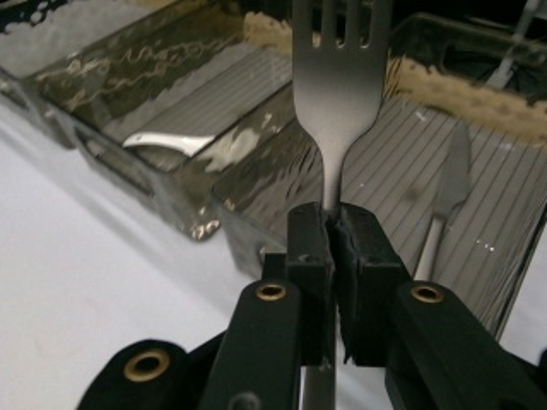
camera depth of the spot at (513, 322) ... 21.9 centimetres
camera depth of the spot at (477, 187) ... 28.4 centimetres
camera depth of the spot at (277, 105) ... 26.5 centimetres
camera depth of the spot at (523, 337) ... 21.3 centimetres
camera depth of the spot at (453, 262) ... 24.6 centimetres
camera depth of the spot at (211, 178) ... 24.8 centimetres
